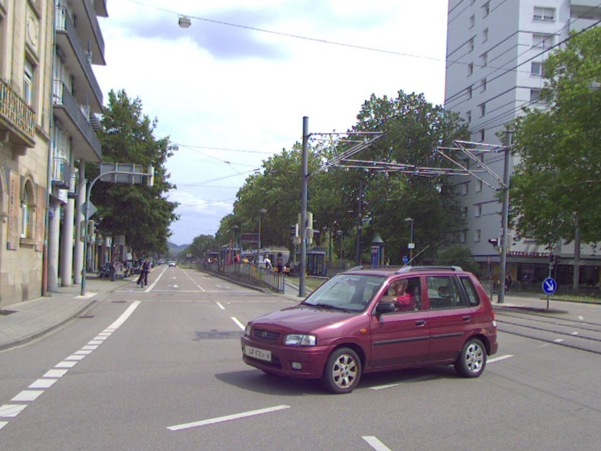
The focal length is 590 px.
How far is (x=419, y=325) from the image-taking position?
785cm

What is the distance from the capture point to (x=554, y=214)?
5513 cm

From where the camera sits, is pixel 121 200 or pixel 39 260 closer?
pixel 39 260

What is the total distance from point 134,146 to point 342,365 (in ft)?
121

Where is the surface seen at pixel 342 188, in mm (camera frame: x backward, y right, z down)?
(-74020, 5070, -4343)

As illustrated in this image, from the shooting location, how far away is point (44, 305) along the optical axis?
55.0 feet

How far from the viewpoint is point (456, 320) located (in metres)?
8.29

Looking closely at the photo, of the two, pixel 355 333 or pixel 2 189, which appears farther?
pixel 2 189

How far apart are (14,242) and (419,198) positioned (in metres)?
55.8

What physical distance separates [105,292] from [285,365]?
17391mm

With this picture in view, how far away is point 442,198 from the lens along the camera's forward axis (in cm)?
7799

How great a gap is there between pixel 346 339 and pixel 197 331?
641 cm

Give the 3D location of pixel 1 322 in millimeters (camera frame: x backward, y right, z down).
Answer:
(-12271, -6551, 2032)

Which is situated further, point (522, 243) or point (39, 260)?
point (522, 243)

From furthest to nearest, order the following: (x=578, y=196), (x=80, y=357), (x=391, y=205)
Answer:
(x=391, y=205) → (x=578, y=196) → (x=80, y=357)

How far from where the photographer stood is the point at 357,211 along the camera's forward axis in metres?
71.4

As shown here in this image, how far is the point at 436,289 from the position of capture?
842 centimetres

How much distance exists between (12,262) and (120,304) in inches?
143

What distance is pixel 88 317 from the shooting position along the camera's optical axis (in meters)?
15.2

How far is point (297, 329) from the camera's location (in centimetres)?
763

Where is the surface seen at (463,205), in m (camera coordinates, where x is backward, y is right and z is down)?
(-73.80, 19.45, -2.29)

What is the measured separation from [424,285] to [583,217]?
41477 millimetres

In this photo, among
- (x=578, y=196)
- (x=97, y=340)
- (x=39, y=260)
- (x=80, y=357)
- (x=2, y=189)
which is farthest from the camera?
(x=578, y=196)
